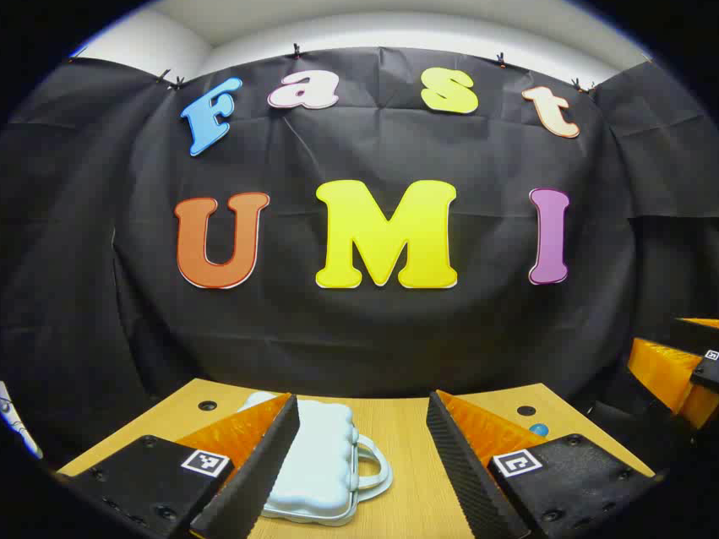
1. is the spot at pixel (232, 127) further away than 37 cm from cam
yep
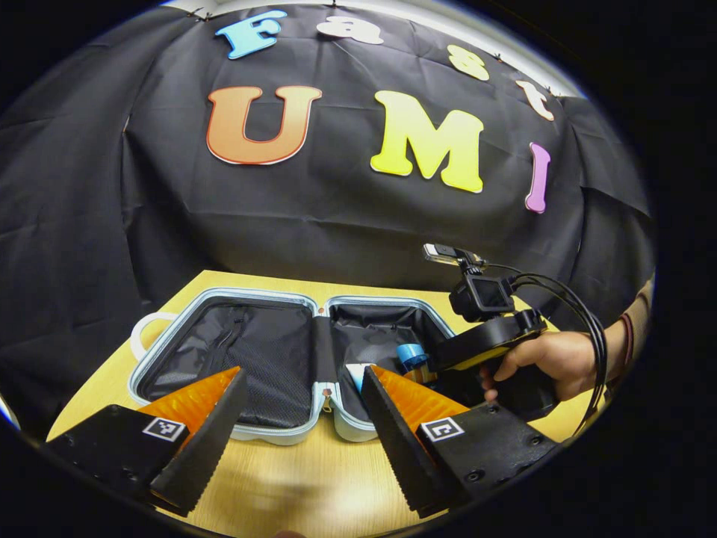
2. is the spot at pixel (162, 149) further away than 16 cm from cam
yep
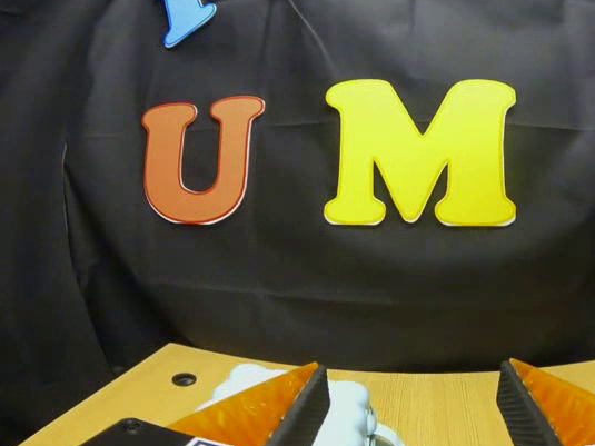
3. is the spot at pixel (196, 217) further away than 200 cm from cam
nope
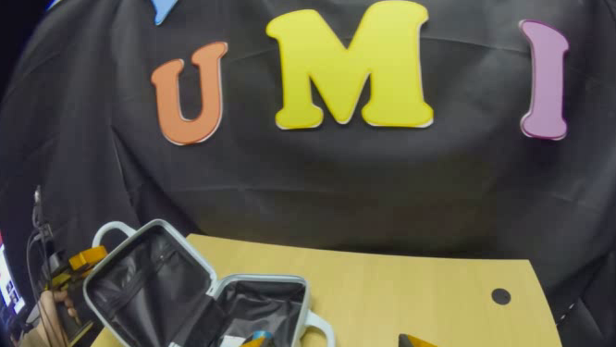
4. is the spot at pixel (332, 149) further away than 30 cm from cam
yep
